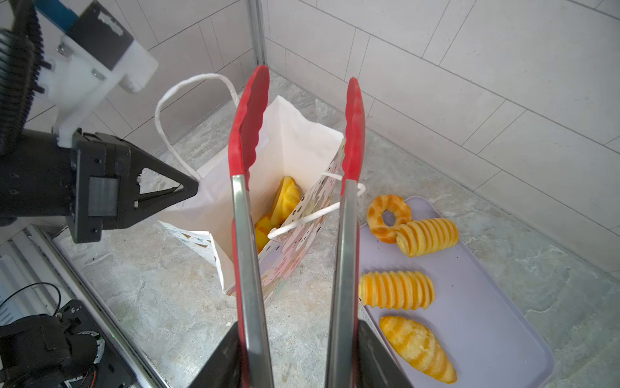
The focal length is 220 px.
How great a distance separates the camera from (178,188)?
0.238 m

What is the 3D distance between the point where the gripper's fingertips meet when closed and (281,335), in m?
0.365

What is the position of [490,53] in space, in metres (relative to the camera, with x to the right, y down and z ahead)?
(0.335, -0.256, 0.382)

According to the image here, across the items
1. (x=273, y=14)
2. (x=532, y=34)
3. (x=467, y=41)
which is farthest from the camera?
(x=273, y=14)

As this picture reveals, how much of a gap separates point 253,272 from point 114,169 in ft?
0.500

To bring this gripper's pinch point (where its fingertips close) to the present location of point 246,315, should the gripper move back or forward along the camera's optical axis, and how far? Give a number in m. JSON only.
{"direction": "back", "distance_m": 0.017}

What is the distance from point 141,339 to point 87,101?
0.414m

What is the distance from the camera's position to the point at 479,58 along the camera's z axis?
395mm

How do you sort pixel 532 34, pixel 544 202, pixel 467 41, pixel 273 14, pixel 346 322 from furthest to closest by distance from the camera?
pixel 273 14
pixel 544 202
pixel 467 41
pixel 532 34
pixel 346 322

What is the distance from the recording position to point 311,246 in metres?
0.483

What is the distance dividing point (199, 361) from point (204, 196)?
1.015 ft

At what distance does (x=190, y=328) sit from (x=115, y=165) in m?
0.358

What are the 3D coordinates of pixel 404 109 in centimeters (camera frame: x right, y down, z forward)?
(26.5, -23.5, 54.4)

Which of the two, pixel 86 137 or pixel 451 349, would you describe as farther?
pixel 451 349

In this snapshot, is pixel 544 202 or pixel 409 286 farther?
pixel 544 202

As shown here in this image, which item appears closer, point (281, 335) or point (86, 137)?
point (86, 137)

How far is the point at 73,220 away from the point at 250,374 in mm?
184

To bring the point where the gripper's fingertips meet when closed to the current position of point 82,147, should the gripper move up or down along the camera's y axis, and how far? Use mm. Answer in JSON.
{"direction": "up", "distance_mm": 90}

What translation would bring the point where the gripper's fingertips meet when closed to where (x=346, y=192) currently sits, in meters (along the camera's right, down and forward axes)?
(0.022, -0.057, 0.002)

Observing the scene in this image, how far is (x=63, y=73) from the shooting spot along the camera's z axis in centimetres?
14.8

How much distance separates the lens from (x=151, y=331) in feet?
1.357

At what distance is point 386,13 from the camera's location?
0.439 metres

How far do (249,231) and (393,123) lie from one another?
2.001 feet

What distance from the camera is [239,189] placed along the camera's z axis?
0.351 ft

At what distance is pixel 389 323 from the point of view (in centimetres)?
39.8

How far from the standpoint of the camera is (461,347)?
0.411 metres

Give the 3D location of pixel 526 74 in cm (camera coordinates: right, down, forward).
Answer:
(38.6, -21.5, 37.1)
